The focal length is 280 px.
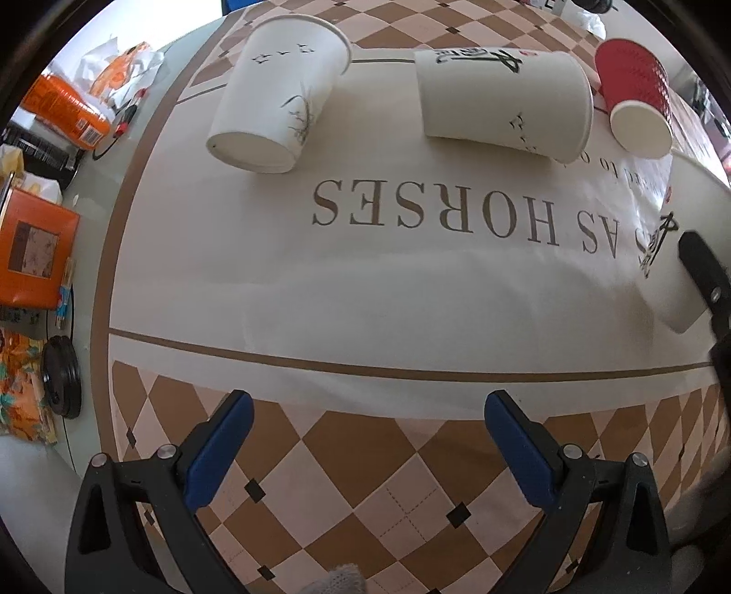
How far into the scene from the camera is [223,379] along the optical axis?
0.469 ft

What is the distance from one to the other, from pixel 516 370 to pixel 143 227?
10.73 inches

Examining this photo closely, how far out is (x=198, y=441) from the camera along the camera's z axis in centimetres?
7.1

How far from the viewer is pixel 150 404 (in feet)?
0.481

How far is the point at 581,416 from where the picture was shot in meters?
0.122

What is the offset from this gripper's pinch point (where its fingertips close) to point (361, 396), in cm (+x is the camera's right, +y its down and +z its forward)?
(-0.3, 0.8, 0.5)

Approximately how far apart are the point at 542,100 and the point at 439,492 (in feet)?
0.681

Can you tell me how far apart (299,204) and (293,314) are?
0.205 ft

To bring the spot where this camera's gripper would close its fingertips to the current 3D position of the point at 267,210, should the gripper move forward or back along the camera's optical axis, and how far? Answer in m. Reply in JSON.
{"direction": "forward", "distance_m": 0.019}

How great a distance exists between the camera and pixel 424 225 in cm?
14.1

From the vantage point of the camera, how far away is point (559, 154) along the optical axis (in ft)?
0.362

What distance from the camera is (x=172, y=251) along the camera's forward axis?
0.155m

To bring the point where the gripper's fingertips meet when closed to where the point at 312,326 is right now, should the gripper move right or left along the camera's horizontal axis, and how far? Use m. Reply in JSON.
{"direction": "left", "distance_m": 0.027}

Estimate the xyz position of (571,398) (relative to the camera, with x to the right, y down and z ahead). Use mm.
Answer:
(117, 50, 124)

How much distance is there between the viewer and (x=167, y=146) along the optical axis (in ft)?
0.551

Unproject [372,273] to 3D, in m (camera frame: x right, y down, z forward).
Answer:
(0.003, -0.019, 0.141)

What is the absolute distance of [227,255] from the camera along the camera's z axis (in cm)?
15.0

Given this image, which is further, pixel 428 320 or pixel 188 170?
pixel 188 170

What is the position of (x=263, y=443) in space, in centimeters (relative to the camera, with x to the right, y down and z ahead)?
(-5.8, 7.5, 13.7)

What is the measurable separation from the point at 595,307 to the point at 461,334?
0.091 m

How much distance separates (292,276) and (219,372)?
0.233 feet

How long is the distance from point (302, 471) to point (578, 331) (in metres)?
0.175

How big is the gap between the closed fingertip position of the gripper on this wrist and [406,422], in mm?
29
